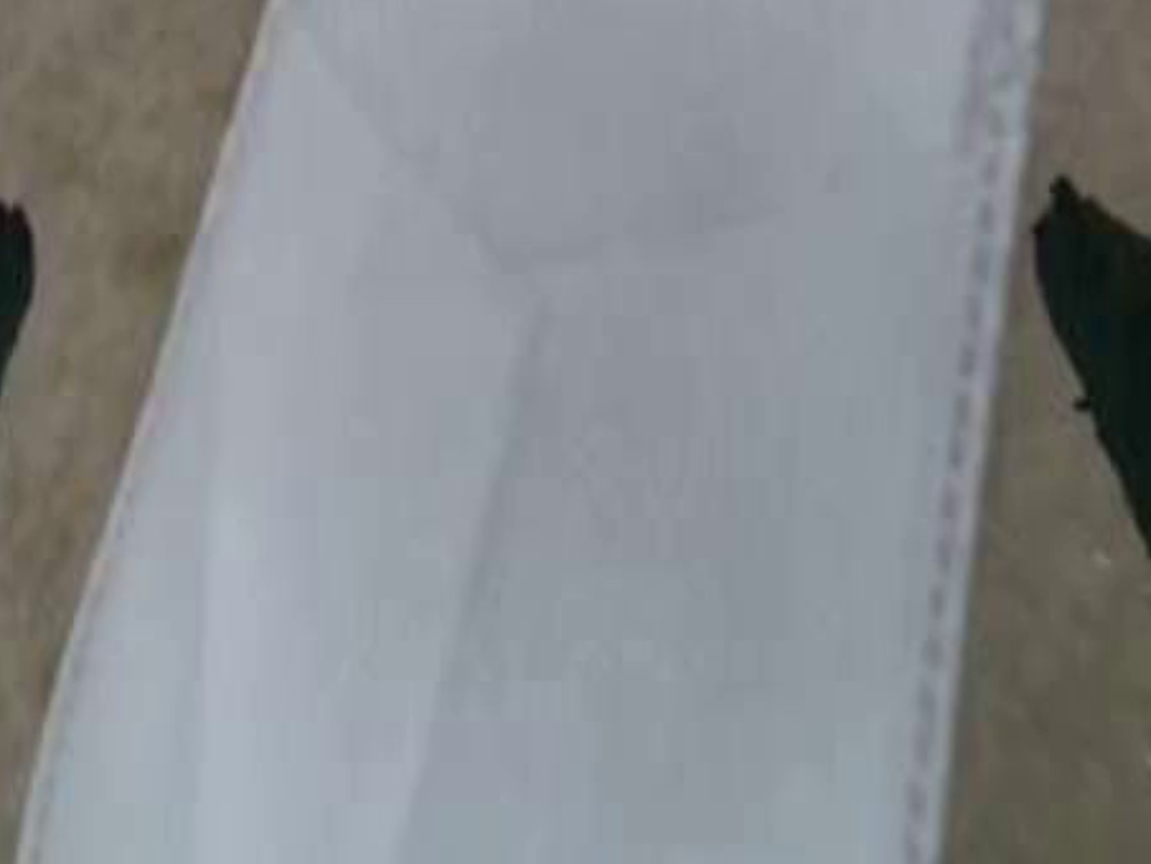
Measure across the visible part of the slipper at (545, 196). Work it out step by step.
True size ~ 9.5 cm
Endpoints: (223, 154), (999, 256)
Apparent size = sqrt((999 - 223)**2 + (256 - 154)**2) = 783 px
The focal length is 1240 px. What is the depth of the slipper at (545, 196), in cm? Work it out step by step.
Distance from the camera = focal length * true size / apparent size = 1240 * 9.5 / 783 = 15.0 cm
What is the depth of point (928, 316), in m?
0.132
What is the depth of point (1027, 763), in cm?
12.6
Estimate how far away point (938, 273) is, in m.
0.132
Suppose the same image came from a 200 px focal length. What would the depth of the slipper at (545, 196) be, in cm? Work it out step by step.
Distance from the camera = focal length * true size / apparent size = 200 * 9.5 / 783 = 2.4 cm
